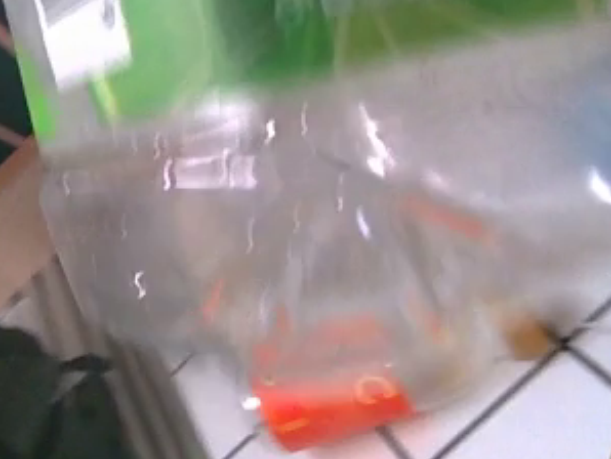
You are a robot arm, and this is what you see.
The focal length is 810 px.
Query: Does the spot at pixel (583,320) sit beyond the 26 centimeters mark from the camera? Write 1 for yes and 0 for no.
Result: 1
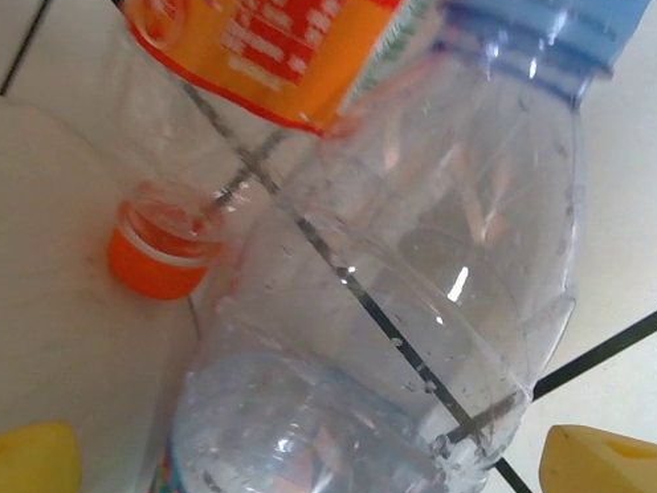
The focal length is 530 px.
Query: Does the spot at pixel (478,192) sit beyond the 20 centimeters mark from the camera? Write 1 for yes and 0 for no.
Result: 0
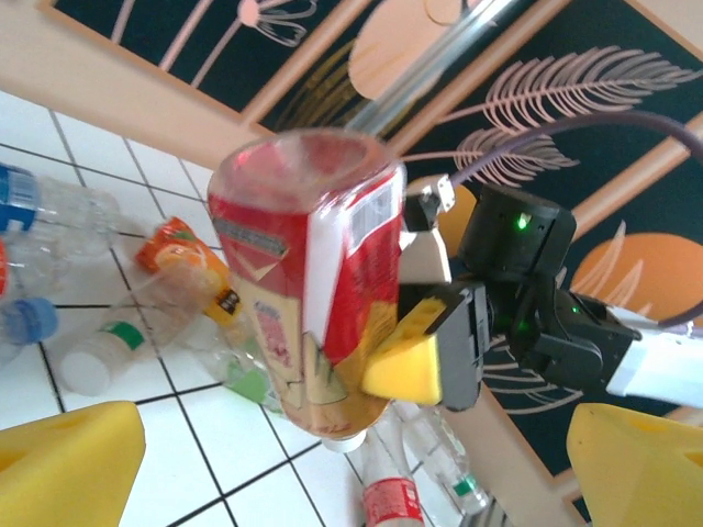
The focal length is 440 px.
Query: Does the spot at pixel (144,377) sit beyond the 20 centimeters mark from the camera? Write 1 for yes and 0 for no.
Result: 1
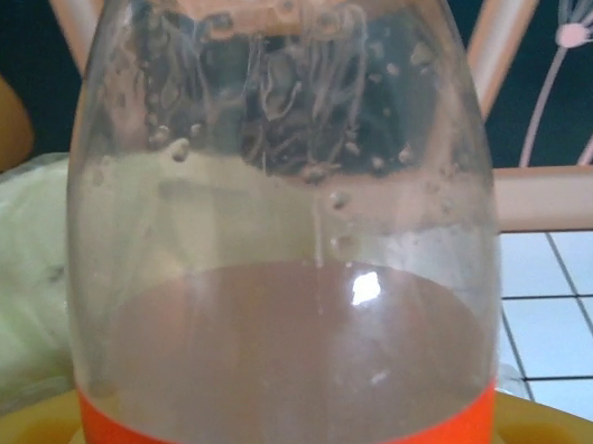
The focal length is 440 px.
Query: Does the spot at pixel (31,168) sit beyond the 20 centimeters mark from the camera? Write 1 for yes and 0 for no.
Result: 1
